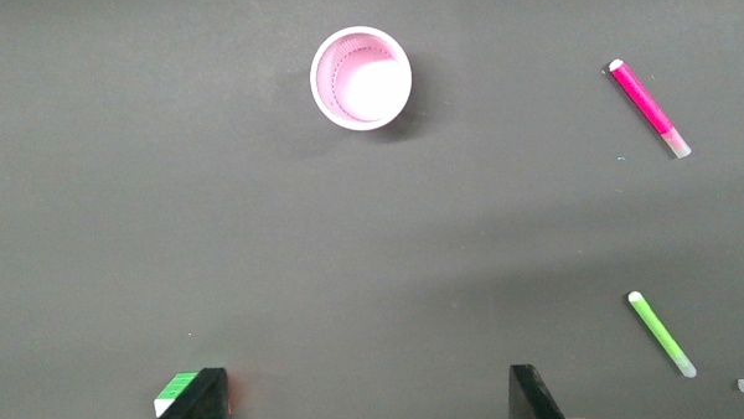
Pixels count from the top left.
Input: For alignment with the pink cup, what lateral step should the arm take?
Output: 1.3 inches left
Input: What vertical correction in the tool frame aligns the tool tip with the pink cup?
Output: 7.5 inches up
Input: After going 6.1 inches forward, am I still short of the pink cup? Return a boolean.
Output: True
